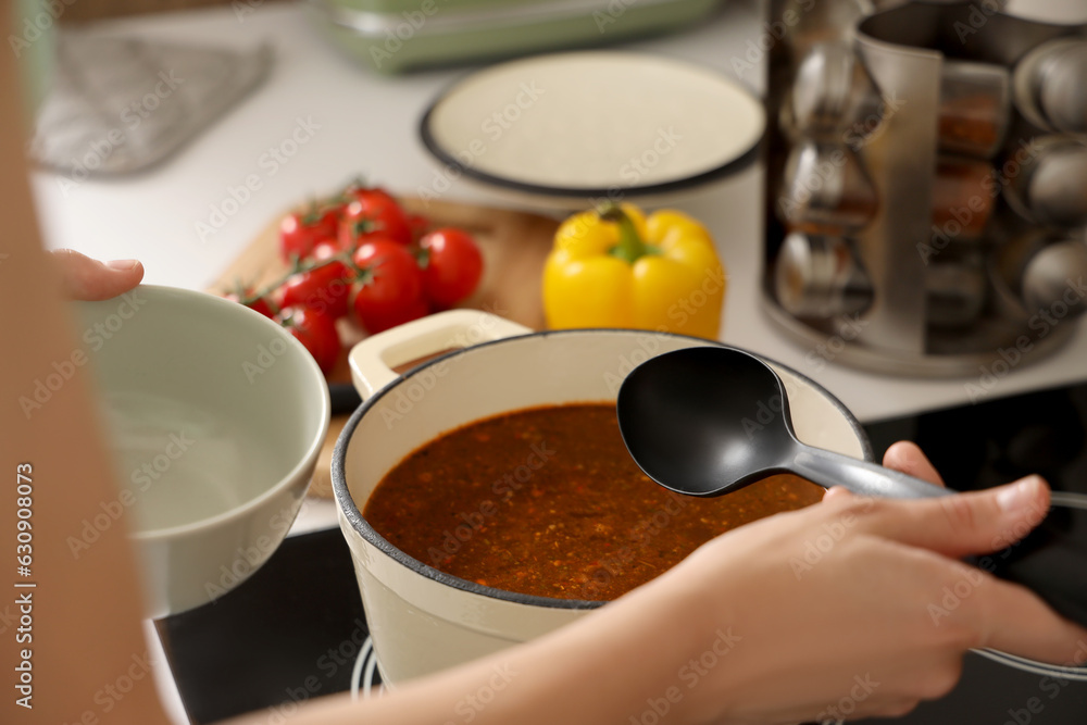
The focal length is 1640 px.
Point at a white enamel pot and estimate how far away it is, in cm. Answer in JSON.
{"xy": [453, 401], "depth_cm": 68.7}
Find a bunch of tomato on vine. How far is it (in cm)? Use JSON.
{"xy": [362, 271], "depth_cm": 90.0}
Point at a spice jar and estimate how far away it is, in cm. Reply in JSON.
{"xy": [825, 190], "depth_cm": 81.6}
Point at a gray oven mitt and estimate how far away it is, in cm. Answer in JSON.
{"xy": [135, 100], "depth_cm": 122.1}
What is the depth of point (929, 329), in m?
0.86
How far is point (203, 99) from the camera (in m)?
1.23
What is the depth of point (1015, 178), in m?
0.79
